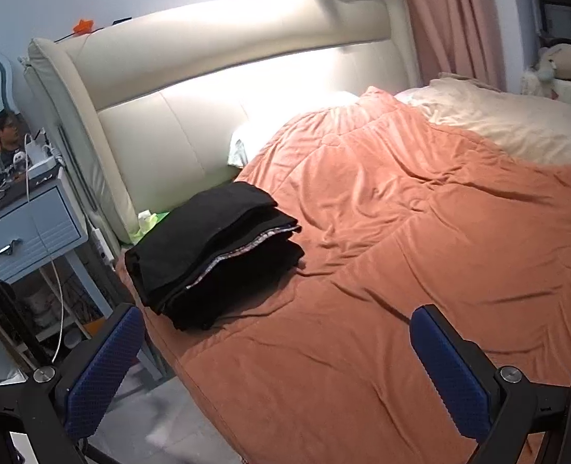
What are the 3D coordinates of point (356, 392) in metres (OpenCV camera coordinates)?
(0.090, 0.204, 0.383)

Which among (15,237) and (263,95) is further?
(263,95)

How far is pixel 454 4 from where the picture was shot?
1162 mm

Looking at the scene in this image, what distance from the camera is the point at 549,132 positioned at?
68.0 cm

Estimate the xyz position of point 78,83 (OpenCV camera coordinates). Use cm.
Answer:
(-60.9, -43.2, 77.1)

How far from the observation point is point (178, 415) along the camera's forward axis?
0.845 m

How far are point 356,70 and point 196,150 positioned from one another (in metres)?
0.900

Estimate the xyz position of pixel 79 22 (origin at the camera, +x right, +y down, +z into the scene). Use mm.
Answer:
(-737, -744, 844)

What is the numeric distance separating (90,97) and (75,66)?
4.54 inches

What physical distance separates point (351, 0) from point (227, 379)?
172.6cm

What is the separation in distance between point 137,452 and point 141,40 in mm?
1244

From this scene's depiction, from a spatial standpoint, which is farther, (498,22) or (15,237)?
(498,22)

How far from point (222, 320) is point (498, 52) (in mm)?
1669

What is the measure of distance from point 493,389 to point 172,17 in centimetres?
122.6

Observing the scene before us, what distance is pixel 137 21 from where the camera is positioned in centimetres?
86.2

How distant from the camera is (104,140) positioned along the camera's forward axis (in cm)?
85.4

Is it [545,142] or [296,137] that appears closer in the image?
[545,142]

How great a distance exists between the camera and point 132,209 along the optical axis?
951 mm

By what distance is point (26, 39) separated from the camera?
0.776 metres

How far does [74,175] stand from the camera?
82.0 cm

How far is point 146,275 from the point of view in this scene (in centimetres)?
52.6
